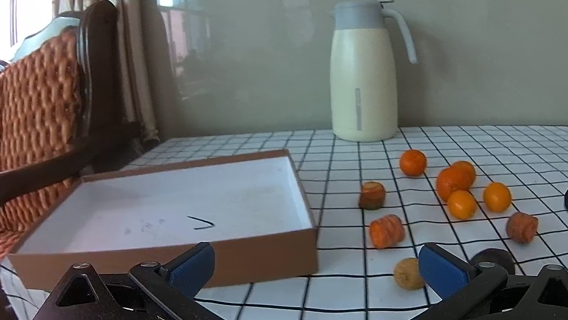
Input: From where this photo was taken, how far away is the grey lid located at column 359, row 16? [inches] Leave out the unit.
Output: 20.3
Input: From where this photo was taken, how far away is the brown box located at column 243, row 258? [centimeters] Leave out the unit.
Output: 23.5
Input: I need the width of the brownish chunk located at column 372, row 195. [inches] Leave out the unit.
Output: 1.2
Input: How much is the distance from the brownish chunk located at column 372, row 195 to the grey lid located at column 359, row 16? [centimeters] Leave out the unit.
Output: 35.2
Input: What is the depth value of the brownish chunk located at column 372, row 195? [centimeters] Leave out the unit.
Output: 34.7
